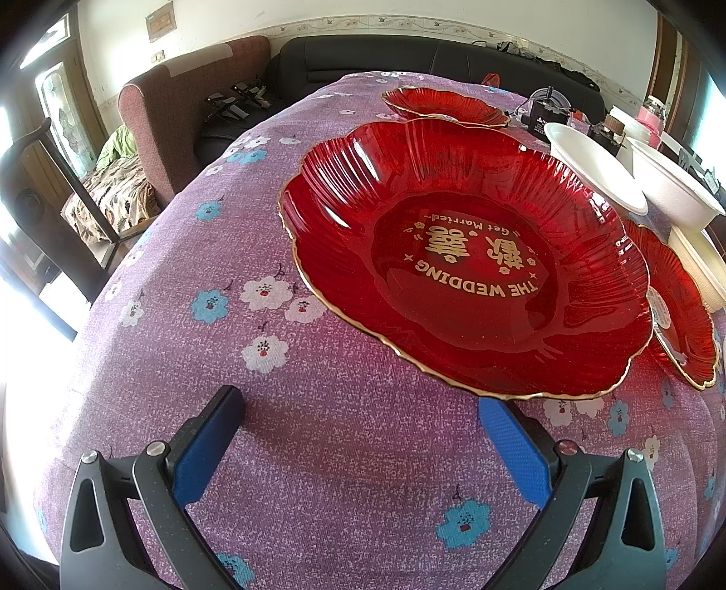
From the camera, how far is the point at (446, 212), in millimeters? Measured from the camera, the point at (446, 212) is 170 mm away.
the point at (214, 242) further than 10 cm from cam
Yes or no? Yes.
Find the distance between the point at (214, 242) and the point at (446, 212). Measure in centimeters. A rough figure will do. distance from the point at (214, 242) to the point at (446, 212) is roughly 15 cm
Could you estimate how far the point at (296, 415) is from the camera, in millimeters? The camera sees the point at (296, 415) at a depth of 104 mm.
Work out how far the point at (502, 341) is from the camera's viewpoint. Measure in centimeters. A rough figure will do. The camera is separated from the point at (502, 341) by 12 cm.
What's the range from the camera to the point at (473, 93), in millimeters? The point at (473, 93) lies at roughly 389 mm from the camera.
